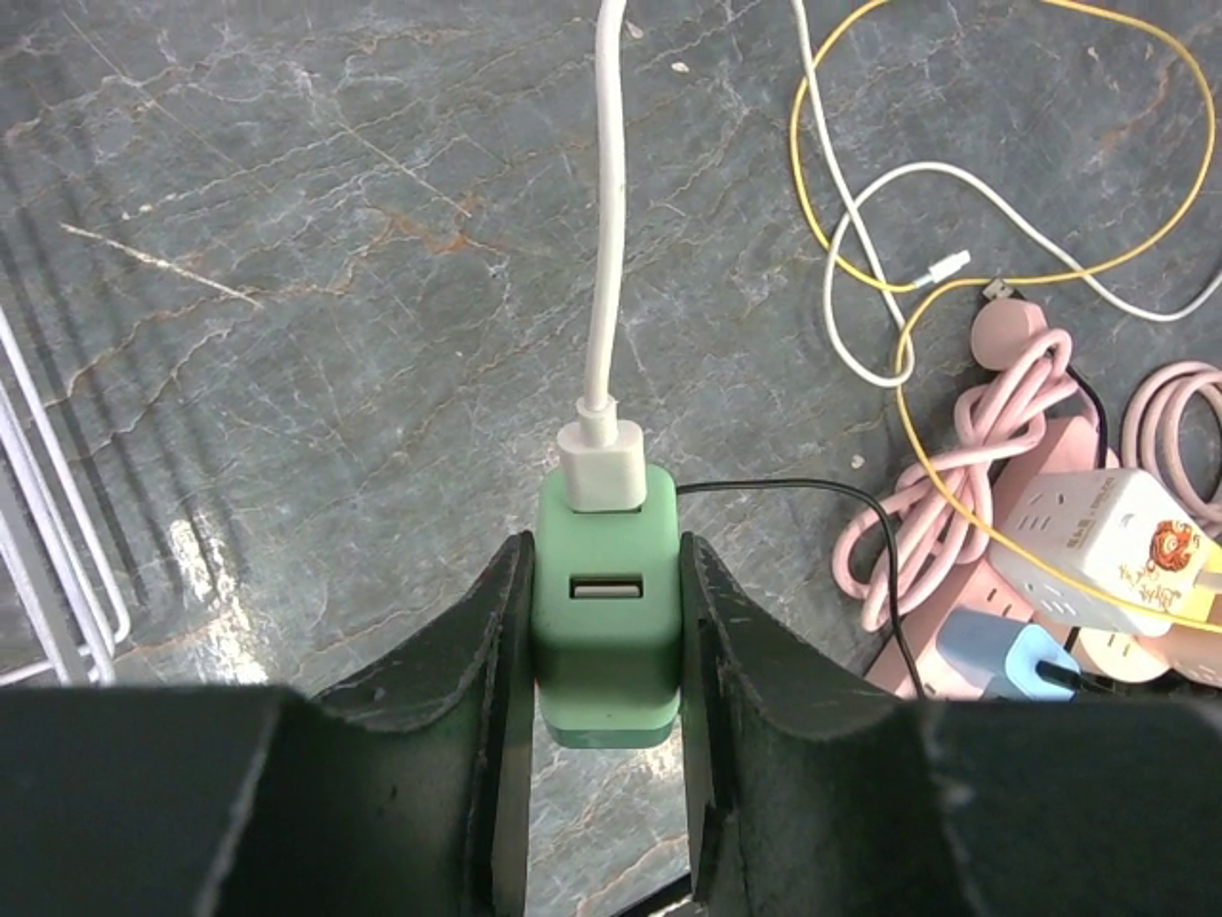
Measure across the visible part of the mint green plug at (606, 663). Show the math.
Physical size ~ 4.2 cm
Edges: (606, 512), (606, 747)
Apparent size = 747 - 512 = 235 px
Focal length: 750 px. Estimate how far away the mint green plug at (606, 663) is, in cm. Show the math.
Depth = focal length * physical size / apparent size = 750 * 4.2 / 235 = 13.4 cm
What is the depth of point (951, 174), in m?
0.39
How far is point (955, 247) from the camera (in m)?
0.39
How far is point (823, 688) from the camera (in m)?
0.08
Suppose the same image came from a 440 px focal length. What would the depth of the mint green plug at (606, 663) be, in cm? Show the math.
Depth = focal length * physical size / apparent size = 440 * 4.2 / 235 = 7.9 cm
